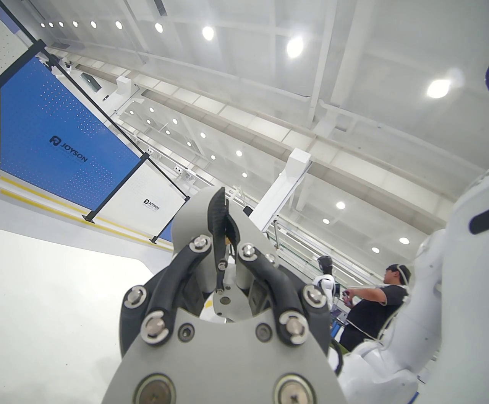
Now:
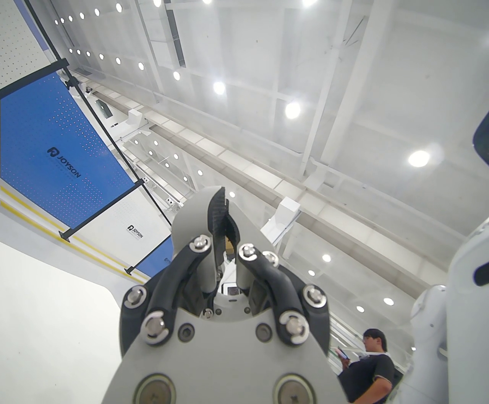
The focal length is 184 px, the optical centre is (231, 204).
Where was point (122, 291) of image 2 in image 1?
[151, 258]
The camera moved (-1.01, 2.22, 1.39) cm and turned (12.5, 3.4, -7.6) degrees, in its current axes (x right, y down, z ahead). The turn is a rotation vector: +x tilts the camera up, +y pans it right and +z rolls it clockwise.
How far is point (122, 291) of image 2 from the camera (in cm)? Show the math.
Match in image 1: (151, 258)
Lens distortion: small
Corrected for the turn = (151, 258) rotated by (-12.5, -3.4, 7.6) degrees = (119, 294)
Disparity in x = 119 - 122 = -3 px, too small to triangulate
Depth by eye ≈ 223.4 cm
